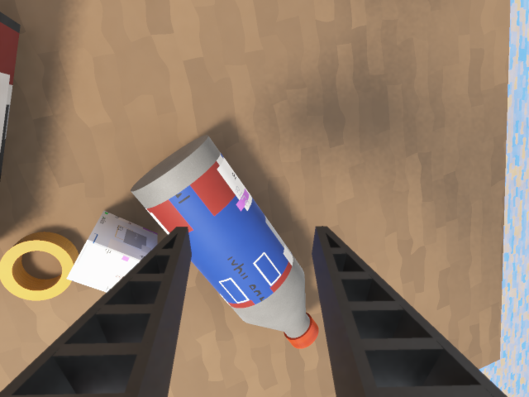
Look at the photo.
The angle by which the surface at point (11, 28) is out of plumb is 0°.
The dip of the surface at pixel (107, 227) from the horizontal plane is 90°.
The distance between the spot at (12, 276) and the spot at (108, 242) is 9.0 cm.
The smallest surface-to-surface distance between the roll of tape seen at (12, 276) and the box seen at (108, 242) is 1.0 cm.
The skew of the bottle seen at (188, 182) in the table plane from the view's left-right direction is 56°.
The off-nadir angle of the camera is 22°.
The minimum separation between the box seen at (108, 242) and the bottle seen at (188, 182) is 1.3 cm.
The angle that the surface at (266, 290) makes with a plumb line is 89°.
